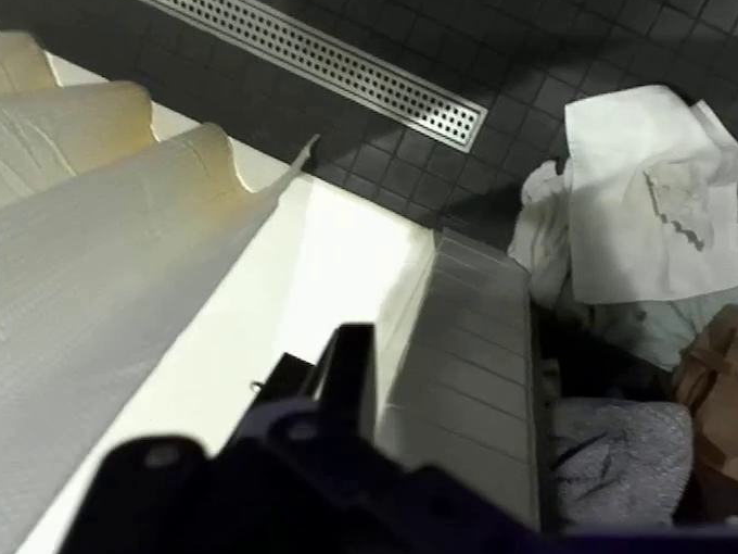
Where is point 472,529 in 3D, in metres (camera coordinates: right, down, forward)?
(0.011, 0.028, 0.087)

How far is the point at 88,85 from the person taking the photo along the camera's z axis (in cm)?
112.1

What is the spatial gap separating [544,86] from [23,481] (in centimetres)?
86.4

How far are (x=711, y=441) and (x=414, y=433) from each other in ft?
1.678

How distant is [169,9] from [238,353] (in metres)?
0.526

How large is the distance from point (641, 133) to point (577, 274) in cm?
21.6

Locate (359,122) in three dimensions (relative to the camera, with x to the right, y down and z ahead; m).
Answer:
(-0.012, -0.225, 1.162)

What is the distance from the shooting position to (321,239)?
48.31 inches

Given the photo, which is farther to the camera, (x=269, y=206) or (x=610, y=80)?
(x=610, y=80)

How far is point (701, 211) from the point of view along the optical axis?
1.091 meters

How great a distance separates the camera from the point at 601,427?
2.753ft

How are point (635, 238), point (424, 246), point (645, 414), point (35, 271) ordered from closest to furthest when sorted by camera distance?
point (35, 271)
point (645, 414)
point (635, 238)
point (424, 246)

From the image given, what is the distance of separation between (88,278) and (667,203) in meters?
0.748

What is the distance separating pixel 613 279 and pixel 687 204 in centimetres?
14.8

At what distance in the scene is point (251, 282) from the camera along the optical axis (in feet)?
4.143

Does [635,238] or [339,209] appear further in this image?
[339,209]

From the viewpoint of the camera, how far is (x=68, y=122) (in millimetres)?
1024

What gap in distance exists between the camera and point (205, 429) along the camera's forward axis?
1338 millimetres

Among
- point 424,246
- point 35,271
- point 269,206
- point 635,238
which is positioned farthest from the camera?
point 424,246

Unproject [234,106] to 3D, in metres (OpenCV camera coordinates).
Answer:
(-0.194, -0.250, 1.190)

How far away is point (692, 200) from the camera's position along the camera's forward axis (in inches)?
42.67

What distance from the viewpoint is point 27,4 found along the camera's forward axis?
1204mm

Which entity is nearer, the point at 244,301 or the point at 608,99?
the point at 608,99
